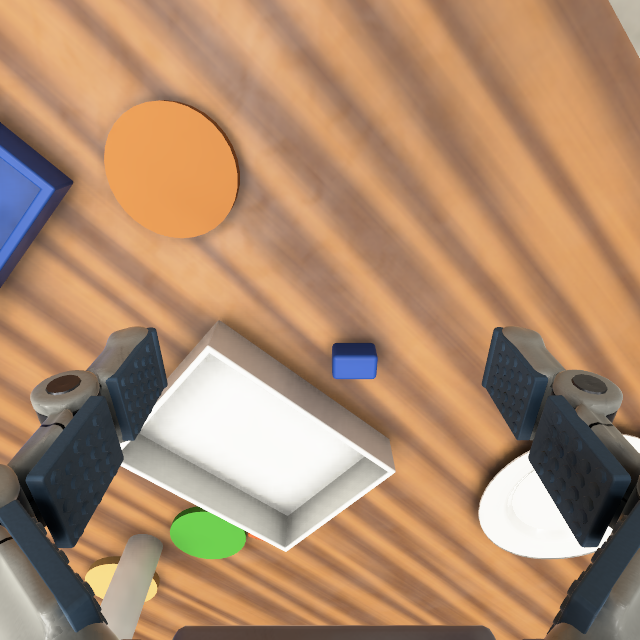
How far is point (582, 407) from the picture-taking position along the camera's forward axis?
0.099 meters

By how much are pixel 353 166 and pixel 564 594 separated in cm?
65.2

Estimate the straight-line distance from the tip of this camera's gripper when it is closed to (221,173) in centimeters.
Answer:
21.9

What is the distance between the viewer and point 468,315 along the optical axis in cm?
37.7

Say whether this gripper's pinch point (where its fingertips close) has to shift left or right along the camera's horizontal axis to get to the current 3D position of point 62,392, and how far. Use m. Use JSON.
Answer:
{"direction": "left", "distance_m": 0.064}

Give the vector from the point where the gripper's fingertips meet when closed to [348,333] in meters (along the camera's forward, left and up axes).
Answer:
(0.247, -0.025, -0.001)

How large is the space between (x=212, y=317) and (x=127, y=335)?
255mm

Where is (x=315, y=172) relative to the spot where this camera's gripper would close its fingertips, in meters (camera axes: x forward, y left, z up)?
(0.179, 0.005, 0.123)

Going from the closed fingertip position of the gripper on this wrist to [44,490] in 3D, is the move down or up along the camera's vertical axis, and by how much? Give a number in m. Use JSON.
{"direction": "down", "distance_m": 0.022}

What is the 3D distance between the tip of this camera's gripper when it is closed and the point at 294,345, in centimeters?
25.4

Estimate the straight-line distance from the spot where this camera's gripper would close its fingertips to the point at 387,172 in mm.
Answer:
223

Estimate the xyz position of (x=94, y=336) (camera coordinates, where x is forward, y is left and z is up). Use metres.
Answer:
(0.387, 0.207, -0.015)

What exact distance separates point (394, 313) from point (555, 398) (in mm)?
275

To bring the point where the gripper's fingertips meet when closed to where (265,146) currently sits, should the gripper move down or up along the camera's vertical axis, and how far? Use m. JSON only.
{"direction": "up", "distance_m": 0.139}

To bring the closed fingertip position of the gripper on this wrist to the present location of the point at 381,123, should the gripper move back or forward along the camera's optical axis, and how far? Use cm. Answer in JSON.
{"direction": "forward", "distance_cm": 16.3}

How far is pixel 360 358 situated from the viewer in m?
0.369

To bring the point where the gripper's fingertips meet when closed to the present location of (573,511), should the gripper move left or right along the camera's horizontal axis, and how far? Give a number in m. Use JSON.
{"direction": "right", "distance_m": 0.055}

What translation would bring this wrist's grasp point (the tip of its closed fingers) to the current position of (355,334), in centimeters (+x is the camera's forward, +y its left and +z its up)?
(24.7, -3.1, -0.2)

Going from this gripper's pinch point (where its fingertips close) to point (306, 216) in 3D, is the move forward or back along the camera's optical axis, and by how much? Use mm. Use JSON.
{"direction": "forward", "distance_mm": 195}

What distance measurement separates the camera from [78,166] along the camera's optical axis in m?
0.316
